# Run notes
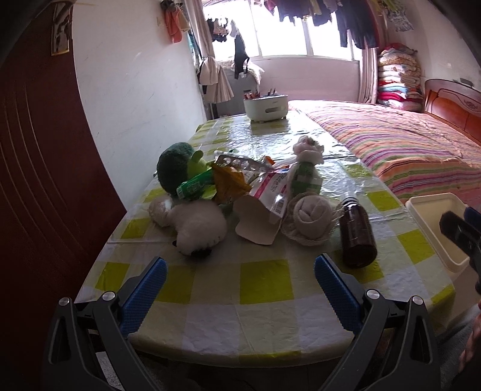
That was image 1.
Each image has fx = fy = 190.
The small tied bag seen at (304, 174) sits 0.247 meters from the camera.
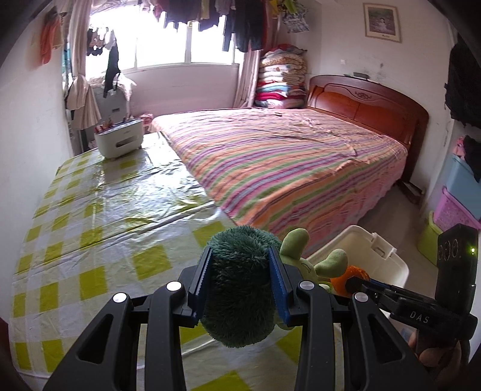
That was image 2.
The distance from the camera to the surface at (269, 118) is 1.190 meters.
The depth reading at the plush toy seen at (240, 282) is 0.101 meters.
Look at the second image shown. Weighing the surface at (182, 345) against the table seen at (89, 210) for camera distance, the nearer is the surface at (182, 345).
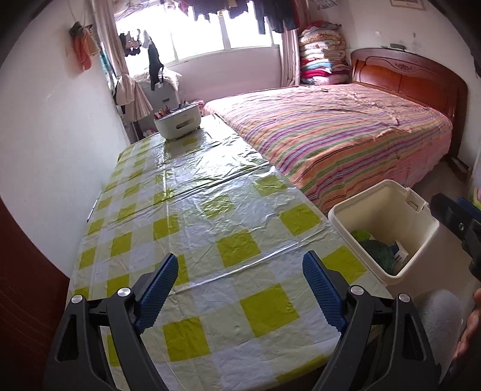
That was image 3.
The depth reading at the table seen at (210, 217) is 0.331 meters.
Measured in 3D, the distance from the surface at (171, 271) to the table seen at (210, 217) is 0.233 meters.
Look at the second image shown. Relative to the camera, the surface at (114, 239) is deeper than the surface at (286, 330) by 0.099 meters.
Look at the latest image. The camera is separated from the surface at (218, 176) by 0.432 meters.
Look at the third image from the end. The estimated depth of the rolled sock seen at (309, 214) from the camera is 0.205 meters.
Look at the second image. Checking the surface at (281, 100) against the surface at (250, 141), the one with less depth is the surface at (250, 141).
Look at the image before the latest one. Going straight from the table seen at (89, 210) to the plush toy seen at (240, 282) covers 0.424 meters.
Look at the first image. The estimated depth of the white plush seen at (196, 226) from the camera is 0.213 meters.
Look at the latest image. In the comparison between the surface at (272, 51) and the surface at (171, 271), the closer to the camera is the surface at (171, 271).
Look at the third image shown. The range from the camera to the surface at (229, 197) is 0.366 meters.
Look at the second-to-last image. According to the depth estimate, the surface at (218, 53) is 2.111 meters from the camera.
